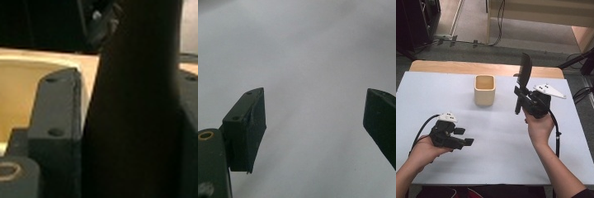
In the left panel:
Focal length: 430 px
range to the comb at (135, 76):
8 centimetres.
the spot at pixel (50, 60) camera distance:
27 centimetres.
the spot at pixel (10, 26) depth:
147 centimetres.
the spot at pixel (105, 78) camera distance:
9 centimetres.
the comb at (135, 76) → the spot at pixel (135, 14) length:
1 centimetre.
